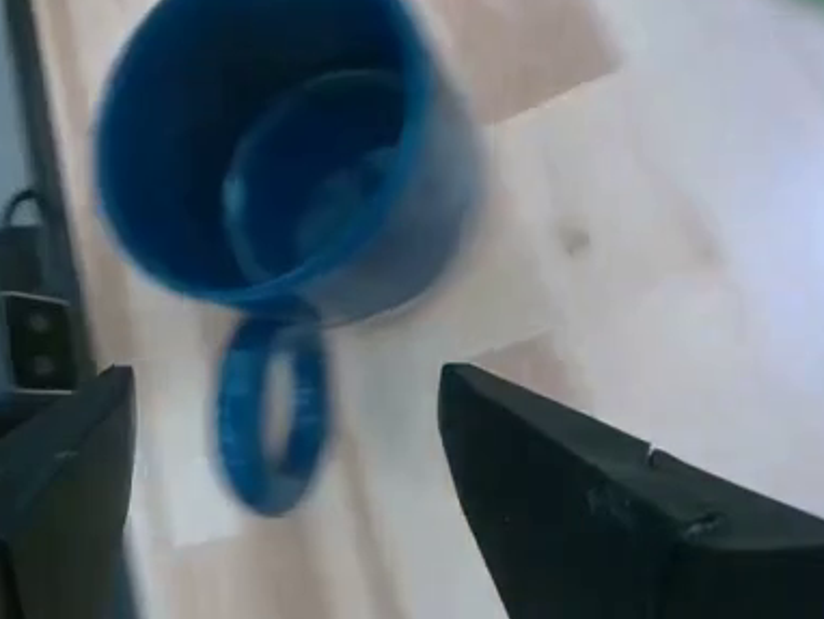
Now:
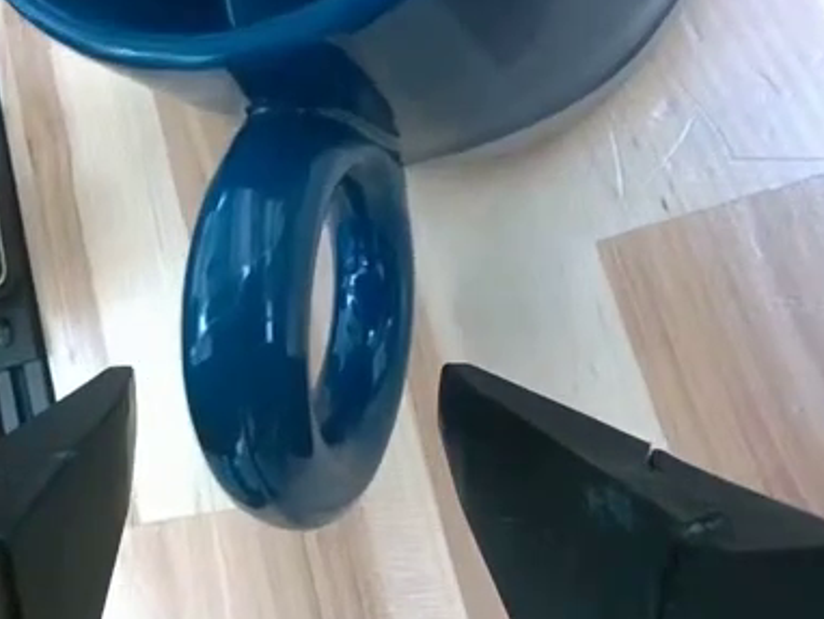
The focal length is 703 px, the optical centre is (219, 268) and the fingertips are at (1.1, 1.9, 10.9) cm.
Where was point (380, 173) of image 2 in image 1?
[306, 335]
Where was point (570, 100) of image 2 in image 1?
[413, 294]
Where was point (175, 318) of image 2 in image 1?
[202, 421]
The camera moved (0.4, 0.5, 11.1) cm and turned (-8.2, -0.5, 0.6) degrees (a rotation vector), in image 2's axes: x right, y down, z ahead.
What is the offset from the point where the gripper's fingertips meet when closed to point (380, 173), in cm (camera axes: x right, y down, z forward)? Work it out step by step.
Match in image 1: (306, 335)
Lens distortion: small
With the camera's turn undone = (306, 335) rotated by (8.2, 0.5, -0.6) degrees = (312, 233)
Shift in x = 312 - 380 = -68 px
Pixels from centre = 312 - 219 = 93 px
Depth = (focal length * move right - pixels from centre * move ahead) / shift = (703 * 0.4 - 93 * 11.1) / (-68) = (281.2 - 1032.3) / (-68) = -751.1 / (-68) = 11.0 cm
Right of the camera = (x - centre x) * depth / focal length = (380 - 219) * 11.0 / 703 = 2.5 cm
Down from the camera = (y - centre y) * depth / focal length = (173 - 268) * 11.0 / 703 = -1.5 cm
From the fingertips = (right, down, depth) - fingertips = (2.5, -1.5, 11.0) - (1.1, 1.9, 10.9) = (1.4, -3.4, 0.1) cm
If I closed now, would that point be between the fingertips? no
